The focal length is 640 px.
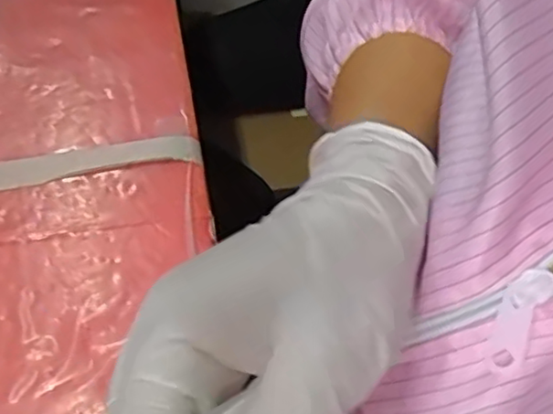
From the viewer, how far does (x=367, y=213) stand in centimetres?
18.8

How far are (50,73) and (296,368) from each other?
28.5 centimetres

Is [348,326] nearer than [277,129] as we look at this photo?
Yes

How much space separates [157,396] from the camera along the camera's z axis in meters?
0.157

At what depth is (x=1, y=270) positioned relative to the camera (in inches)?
11.96

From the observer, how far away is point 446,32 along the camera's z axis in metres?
0.286

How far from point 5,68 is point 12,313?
0.159m

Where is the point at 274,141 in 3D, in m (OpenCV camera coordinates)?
(-0.002, -0.063, 0.625)

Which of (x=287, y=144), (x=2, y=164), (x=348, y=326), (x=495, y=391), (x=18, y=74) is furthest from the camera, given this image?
(x=287, y=144)

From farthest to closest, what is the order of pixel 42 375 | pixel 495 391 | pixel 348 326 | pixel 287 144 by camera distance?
pixel 287 144
pixel 42 375
pixel 495 391
pixel 348 326

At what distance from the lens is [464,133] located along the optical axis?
217 millimetres

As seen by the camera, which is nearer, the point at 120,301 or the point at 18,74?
the point at 120,301

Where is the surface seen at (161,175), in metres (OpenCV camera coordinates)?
(-0.061, -0.017, 0.342)

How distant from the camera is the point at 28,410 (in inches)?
10.43

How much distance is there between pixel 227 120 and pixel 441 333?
45.8 cm

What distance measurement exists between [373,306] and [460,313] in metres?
0.038

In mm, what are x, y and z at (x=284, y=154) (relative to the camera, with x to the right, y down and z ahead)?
(8, -49, 618)

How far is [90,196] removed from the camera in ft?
1.086

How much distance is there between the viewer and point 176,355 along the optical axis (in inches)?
6.22

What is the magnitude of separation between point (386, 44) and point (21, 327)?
0.674 feet

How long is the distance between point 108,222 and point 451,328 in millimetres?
191

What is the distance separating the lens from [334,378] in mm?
158

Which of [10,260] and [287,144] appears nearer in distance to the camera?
[10,260]
